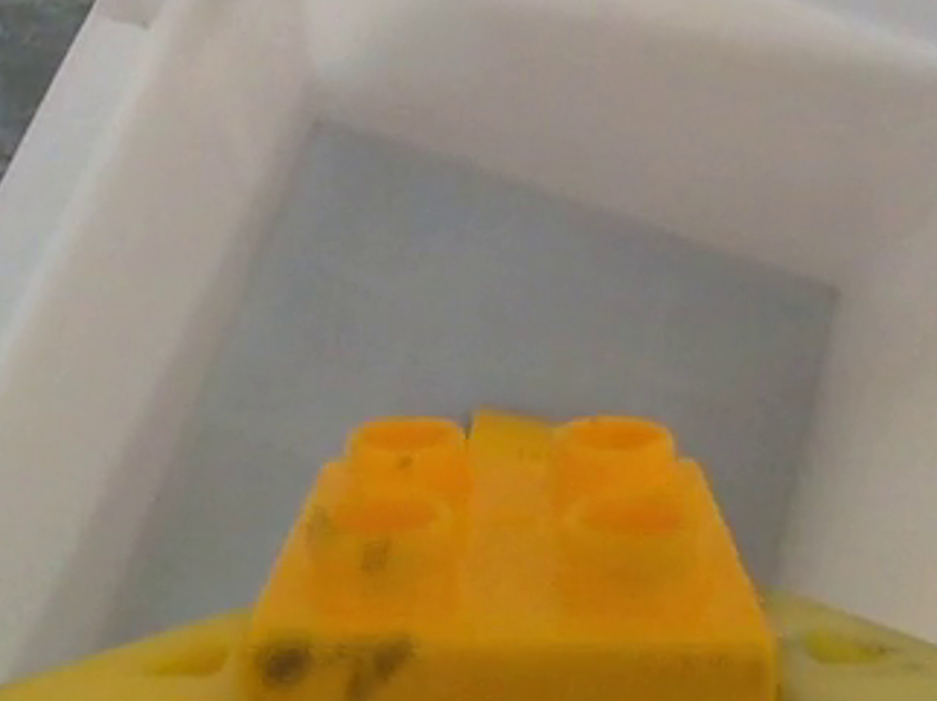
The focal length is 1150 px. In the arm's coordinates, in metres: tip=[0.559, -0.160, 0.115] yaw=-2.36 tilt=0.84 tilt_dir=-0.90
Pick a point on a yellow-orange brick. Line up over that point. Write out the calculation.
Yellow-orange brick: pixel (513, 653)
Spot straight below the gripper: (503, 656)
Gap right in the image: about -0.003 m
Gap up in the image: about 0.000 m
Image right, in the arm's axes = (cos(yaw), sin(yaw)) = (cos(-2.36), sin(-2.36)) = (-0.710, -0.704)
Image up, in the arm's axes = (-sin(yaw), cos(yaw)) = (0.704, -0.710)
Move = gap right * image right + gap up * image up = -0.003 * (-0.710, -0.704) + 0.000 * (0.704, -0.710) = (0.002, 0.002) m
Goal = tip + move = (0.559, -0.160) + (0.002, 0.002) = (0.561, -0.158) m
Distance to move = sqrt(0.002^2 + 0.002^2) = 0.003 m
Lined up before the move (within 0.02 m)? 0.003 < 0.02, so yes
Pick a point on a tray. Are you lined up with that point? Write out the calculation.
Tray: pixel (193, 111)
Spot straight below the gripper: (503, 656)
Gap right in the image: about -0.036 m
Gap up in the image: about 0.066 m
Image right, in the arm's axes = (cos(yaw), sin(yaw)) = (cos(-2.36), sin(-2.36)) = (-0.710, -0.704)
Image up, in the arm's axes = (-sin(yaw), cos(yaw)) = (0.704, -0.710)
Move = gap right * image right + gap up * image up = -0.036 * (-0.710, -0.704) + 0.066 * (0.704, -0.710) = (0.072, -0.022) m
Goal = tip + move = (0.559, -0.160) + (0.072, -0.022) = (0.631, -0.182) m
Distance to move = sqrt(0.072^2 + (-0.022)^2) = 0.075 m
Lined up (within 0.02 m)? 0.075 >= 0.02, so no
